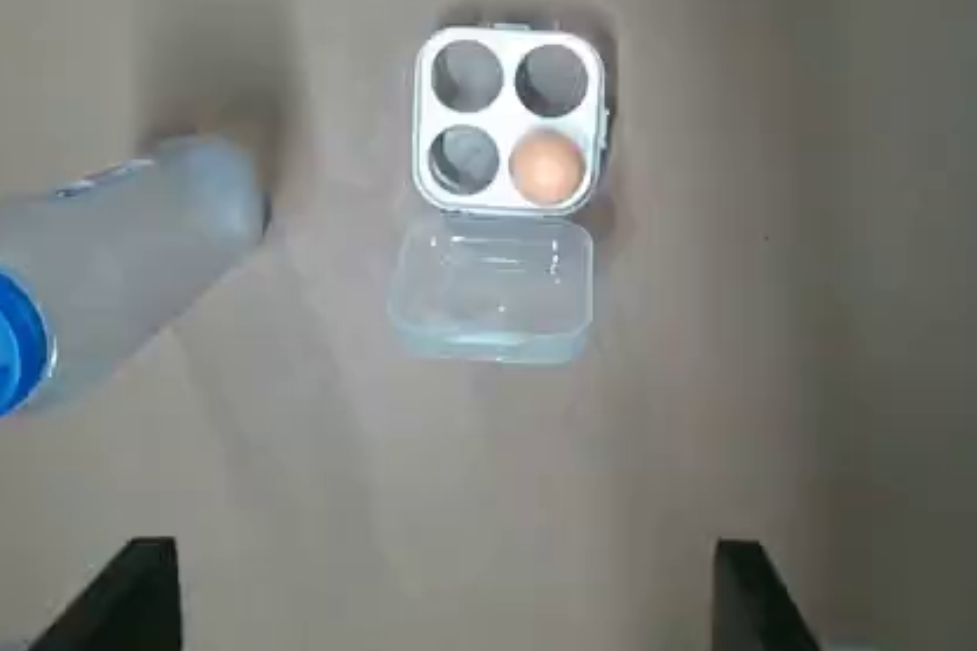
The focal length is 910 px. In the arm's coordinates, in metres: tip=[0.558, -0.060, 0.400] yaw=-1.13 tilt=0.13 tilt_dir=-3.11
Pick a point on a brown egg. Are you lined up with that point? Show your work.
Brown egg: pixel (547, 162)
Spot straight below the gripper: (529, 193)
Offset right in the image ≈ 0.009 m
Offset up in the image ≈ 0.018 m
Image right, in the arm's axes = (cos(yaw), sin(yaw)) = (cos(-1.13), sin(-1.13)) = (0.427, -0.904)
Image up, in the arm's axes = (-sin(yaw), cos(yaw)) = (0.904, 0.427)
Move = offset right × image right + offset up × image up = 0.009 × (0.427, -0.904) + 0.018 × (0.904, 0.427) = (0.020, 0.000) m
Target = tip + move = (0.558, -0.060) + (0.020, 0.000) = (0.578, -0.060) m
Length of the move = √(0.020² + 0.000²) = 0.02000 m
Lined up (within 0.02 m)? 0.02000 ≥ 0.02, so no
